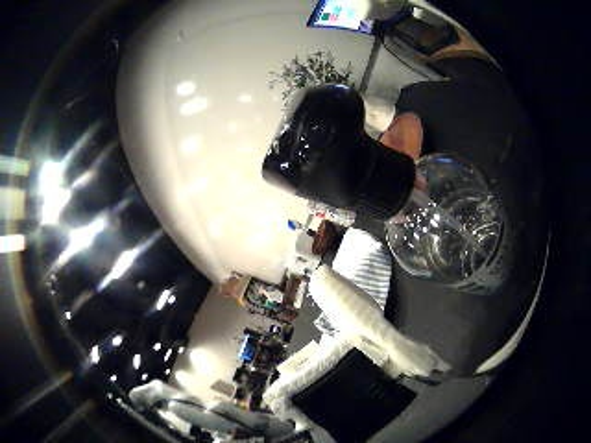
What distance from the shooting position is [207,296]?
516.9 cm

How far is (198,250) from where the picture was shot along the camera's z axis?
8.820 ft

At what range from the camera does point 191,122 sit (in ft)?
2.662

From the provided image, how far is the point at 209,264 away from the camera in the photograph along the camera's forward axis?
3.175 m

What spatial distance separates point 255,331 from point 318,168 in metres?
5.711

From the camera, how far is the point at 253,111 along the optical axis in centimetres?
69.7

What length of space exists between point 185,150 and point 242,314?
19.931 feet

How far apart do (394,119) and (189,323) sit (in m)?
7.676

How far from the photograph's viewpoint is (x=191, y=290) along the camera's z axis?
4.225 metres

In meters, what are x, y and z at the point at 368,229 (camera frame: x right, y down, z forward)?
(0.225, 0.035, 0.386)

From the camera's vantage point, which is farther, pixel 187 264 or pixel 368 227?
pixel 187 264

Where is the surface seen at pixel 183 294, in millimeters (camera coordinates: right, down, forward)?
(-3981, 2786, 3831)

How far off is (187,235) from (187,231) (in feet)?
0.708

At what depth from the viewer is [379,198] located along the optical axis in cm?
3.9

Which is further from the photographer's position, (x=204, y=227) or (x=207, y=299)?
(x=207, y=299)

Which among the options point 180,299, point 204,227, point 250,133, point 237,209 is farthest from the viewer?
point 180,299

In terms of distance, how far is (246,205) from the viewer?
1.268 m

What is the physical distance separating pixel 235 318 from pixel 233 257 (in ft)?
14.468

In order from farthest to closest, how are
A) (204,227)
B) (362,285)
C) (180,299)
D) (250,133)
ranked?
(180,299), (204,227), (250,133), (362,285)

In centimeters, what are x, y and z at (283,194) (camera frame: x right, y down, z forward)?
(-7.4, -18.2, 107.5)

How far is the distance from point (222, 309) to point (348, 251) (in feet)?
21.745

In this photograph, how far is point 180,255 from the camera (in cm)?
362.3
